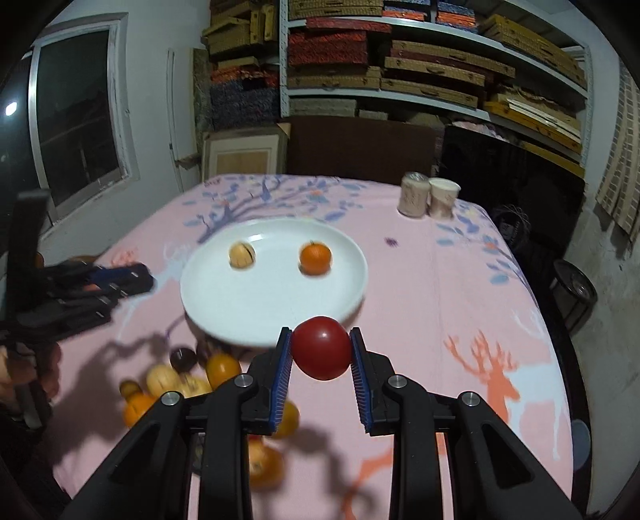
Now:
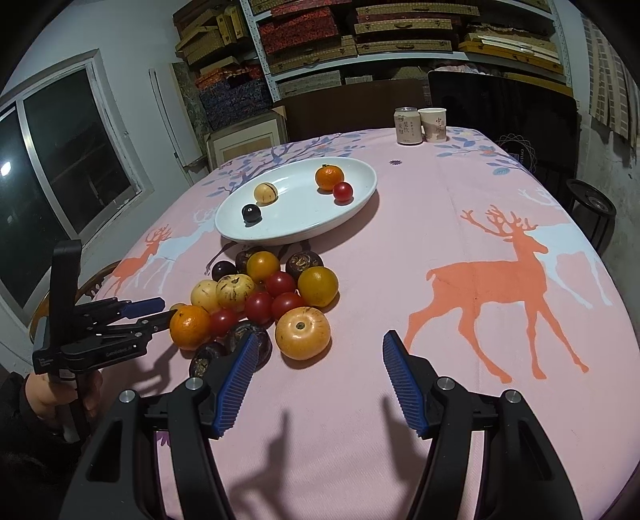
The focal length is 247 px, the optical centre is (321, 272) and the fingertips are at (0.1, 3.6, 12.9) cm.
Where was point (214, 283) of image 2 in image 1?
[171, 374]
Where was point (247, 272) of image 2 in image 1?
[207, 371]
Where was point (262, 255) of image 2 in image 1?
[224, 361]
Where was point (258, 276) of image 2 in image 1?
[217, 383]
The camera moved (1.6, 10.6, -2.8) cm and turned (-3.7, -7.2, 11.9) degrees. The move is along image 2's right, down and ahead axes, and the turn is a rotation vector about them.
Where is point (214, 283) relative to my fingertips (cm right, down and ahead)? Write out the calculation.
In image 1: (171, 374)
Lens distortion: too large to triangulate
Depth ≈ 25.4 cm
Right of the camera ≈ -11.9 cm
Down from the camera ≈ 1.2 cm
Offset = (right, down, depth) − fingertips = (-11.9, 1.2, 25.4) − (0.1, 3.6, 12.9) = (-12.0, -2.4, 12.5) cm
Between the fingers? no
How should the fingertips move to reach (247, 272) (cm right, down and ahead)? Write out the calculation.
In image 1: (207, 371)
Lens distortion: too large to triangulate
Depth ≈ 25.6 cm
Right of the camera ≈ -7.9 cm
Down from the camera ≈ 0.0 cm
Offset = (right, down, depth) − fingertips = (-7.9, 0.0, 25.6) − (0.1, 3.6, 12.9) = (-8.0, -3.6, 12.7) cm
Between the fingers? no
